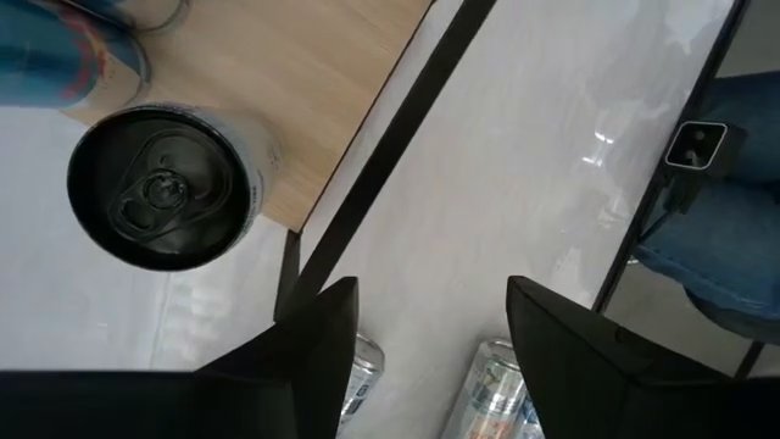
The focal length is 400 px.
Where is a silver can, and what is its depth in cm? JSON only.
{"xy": [483, 416], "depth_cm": 38.5}
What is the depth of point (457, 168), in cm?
35.4
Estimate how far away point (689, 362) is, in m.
0.062
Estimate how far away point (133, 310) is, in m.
0.327
